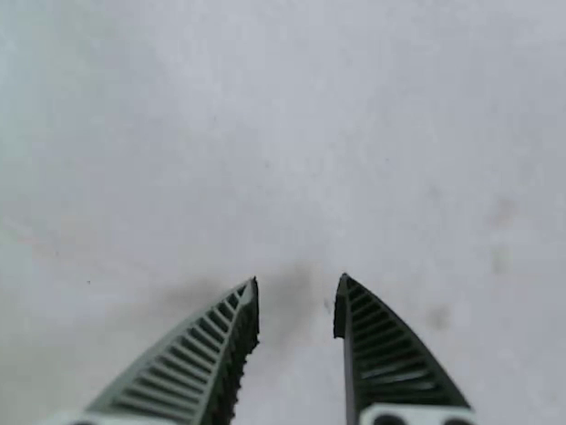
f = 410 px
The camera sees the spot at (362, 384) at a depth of 8.1 cm.
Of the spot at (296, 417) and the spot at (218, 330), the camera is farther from the spot at (296, 417).
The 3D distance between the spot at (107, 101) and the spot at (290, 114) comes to 6.1 cm.
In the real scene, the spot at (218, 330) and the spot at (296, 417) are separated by 5.3 cm, point to point.
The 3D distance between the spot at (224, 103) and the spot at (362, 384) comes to 9.7 cm.
